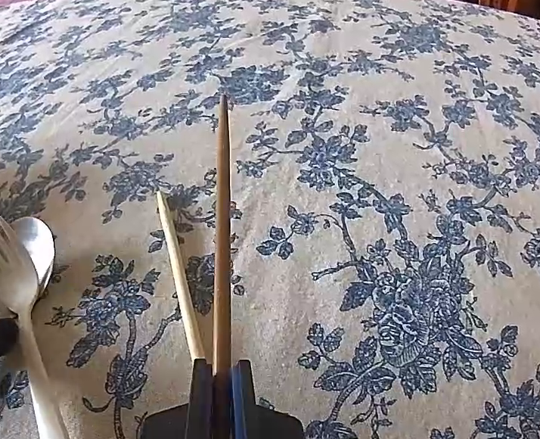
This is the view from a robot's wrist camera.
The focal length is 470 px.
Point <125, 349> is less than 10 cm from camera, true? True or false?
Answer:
false
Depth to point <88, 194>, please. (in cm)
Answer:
25.3
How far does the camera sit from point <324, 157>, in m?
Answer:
0.267
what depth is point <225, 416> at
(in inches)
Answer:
4.1
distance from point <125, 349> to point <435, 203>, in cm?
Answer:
16.9
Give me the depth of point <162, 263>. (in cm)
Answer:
21.4
